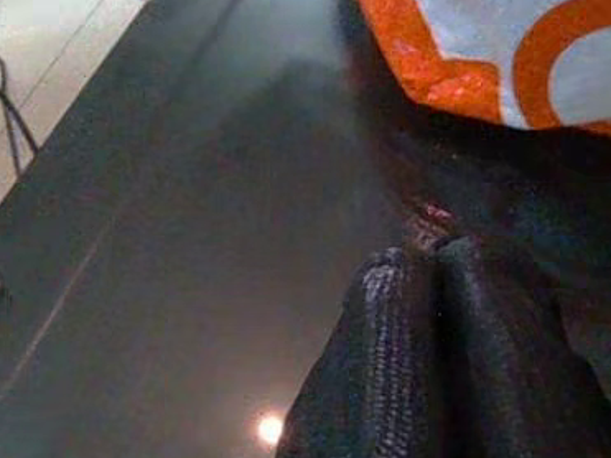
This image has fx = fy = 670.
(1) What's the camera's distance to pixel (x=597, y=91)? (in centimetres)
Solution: 13.4
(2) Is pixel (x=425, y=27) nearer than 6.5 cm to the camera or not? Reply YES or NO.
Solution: NO
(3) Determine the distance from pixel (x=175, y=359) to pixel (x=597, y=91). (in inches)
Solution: 4.3
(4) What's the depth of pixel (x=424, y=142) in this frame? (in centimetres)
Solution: 17.0
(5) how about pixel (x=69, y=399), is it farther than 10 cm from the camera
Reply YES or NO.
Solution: YES
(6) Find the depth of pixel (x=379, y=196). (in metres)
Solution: 0.164
